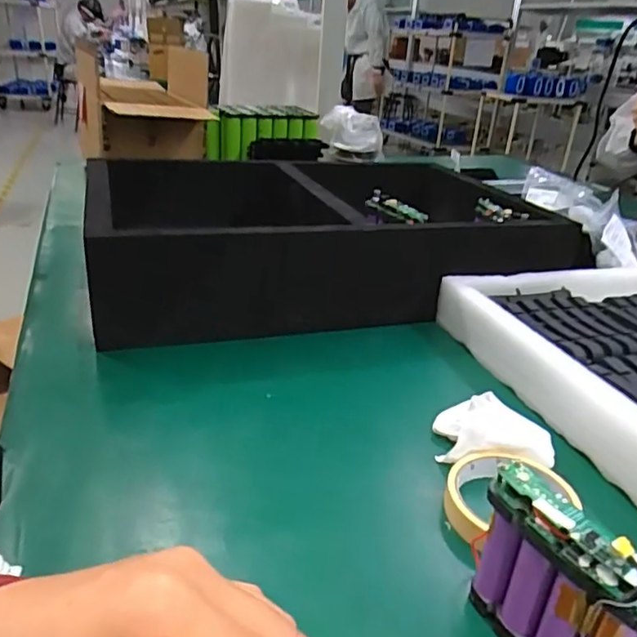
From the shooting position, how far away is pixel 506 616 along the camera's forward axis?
1.011 ft

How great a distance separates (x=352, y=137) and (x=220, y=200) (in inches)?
20.64

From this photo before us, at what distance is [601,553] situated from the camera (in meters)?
0.25

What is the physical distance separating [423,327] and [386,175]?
35.5 centimetres

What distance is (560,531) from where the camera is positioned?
269 millimetres

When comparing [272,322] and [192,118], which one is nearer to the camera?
[272,322]

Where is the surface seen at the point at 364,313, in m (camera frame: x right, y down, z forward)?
(0.052, -0.006, 0.640)

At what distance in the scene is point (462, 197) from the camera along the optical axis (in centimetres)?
91.1

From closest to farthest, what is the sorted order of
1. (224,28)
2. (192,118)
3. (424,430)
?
(424,430) < (192,118) < (224,28)

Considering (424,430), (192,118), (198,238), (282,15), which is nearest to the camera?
(424,430)

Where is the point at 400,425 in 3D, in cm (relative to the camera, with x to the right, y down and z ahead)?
(7.0, 9.1, 48.8)

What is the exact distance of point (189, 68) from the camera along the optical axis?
1.13 meters

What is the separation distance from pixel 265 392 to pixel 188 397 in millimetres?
70

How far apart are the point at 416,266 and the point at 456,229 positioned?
6.0 cm

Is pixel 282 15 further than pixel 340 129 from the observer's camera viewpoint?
Yes

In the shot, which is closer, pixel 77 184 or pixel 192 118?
pixel 192 118

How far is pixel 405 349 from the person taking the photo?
0.60m

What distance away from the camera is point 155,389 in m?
0.52

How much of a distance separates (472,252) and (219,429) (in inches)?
13.54

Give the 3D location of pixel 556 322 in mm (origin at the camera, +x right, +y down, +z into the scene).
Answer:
(246, 4, 591)

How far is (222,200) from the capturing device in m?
0.79

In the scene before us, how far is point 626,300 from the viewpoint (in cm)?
65.0

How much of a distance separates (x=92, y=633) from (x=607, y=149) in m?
1.39
